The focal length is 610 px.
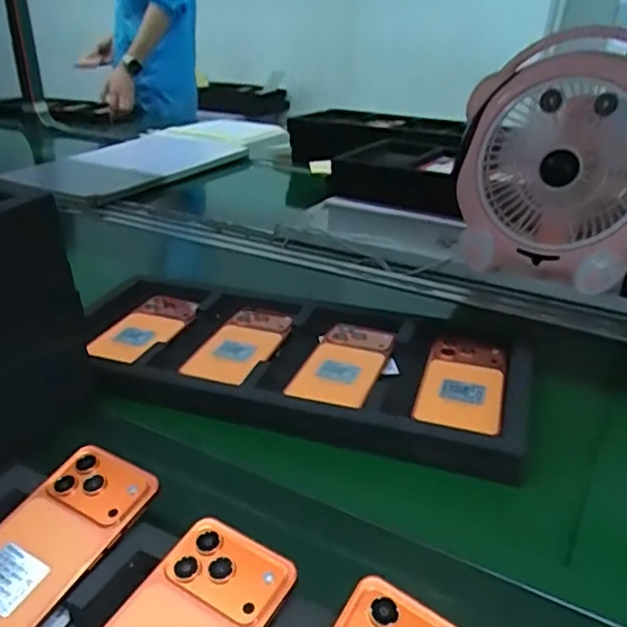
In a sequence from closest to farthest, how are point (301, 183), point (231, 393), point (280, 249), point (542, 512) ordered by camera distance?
point (542, 512), point (231, 393), point (280, 249), point (301, 183)

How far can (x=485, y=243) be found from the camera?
0.792 m

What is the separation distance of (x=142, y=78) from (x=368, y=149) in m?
1.082

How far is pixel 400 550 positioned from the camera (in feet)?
1.350

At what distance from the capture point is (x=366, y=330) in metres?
0.684

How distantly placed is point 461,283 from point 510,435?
0.371 meters

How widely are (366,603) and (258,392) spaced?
0.864 ft

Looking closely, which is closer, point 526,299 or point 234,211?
point 526,299

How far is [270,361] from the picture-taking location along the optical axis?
61.4 cm

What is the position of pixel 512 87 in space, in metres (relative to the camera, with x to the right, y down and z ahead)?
(0.230, -0.261, 0.750)

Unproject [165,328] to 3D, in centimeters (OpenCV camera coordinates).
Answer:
(-16.8, 1.8, 68.2)

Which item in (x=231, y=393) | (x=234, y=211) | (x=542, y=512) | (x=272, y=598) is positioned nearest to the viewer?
(x=272, y=598)

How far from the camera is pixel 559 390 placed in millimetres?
578

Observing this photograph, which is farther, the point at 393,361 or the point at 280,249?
the point at 280,249

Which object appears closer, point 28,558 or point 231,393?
point 28,558

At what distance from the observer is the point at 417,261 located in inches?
34.48

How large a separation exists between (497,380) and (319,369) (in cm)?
17.1

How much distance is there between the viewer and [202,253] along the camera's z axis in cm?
99.1

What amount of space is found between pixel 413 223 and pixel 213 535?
0.707 meters

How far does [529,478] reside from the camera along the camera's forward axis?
19.11 inches

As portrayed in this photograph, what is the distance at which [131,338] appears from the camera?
2.135 ft

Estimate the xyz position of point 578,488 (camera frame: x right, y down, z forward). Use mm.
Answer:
(205, 137, 477)

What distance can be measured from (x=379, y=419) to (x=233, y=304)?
0.274 metres
